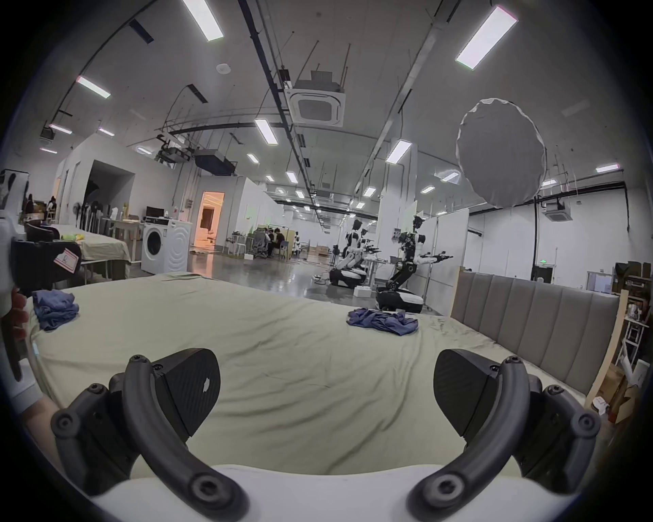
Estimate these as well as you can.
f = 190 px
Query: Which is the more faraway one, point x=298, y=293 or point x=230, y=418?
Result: point x=298, y=293
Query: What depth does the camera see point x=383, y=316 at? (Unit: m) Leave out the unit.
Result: 0.91
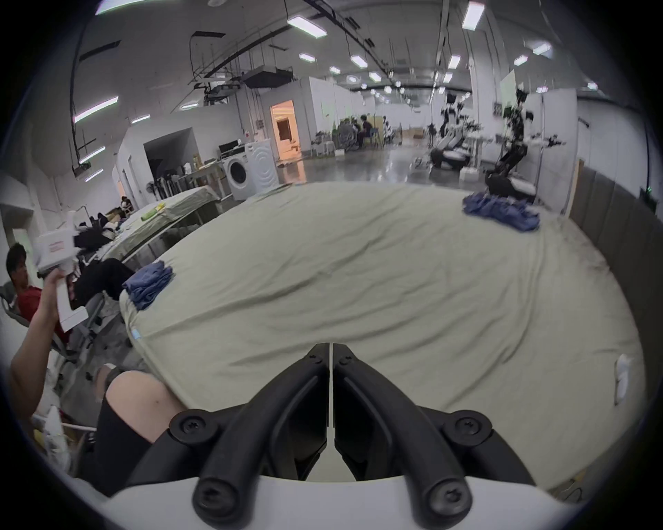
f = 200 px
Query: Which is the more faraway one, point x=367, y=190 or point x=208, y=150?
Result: point x=208, y=150
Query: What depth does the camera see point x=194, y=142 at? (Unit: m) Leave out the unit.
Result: 4.74
